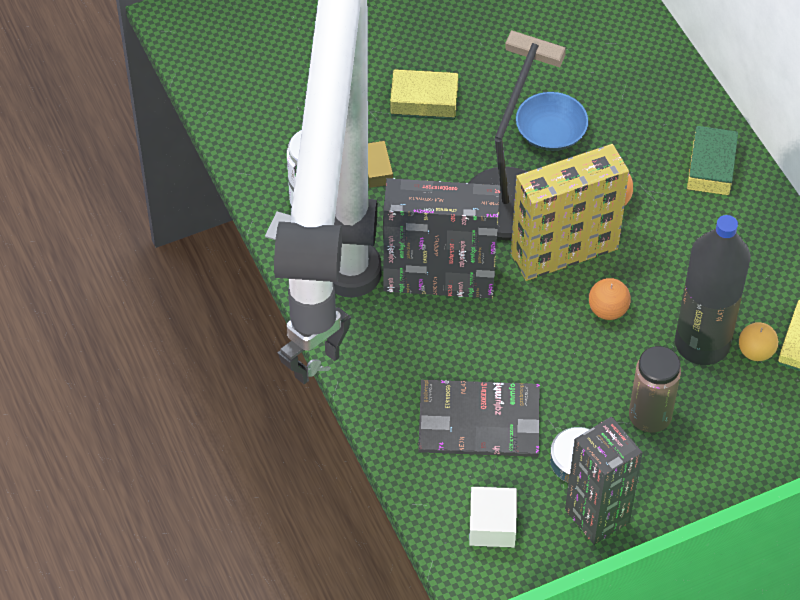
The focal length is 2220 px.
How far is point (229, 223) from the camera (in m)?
4.505
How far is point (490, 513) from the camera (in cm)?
325.7
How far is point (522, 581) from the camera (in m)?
3.247
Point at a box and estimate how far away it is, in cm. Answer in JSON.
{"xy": [603, 480], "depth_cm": 312.7}
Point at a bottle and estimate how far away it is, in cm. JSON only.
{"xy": [712, 294], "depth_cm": 330.7}
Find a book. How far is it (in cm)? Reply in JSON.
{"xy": [479, 418], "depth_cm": 339.5}
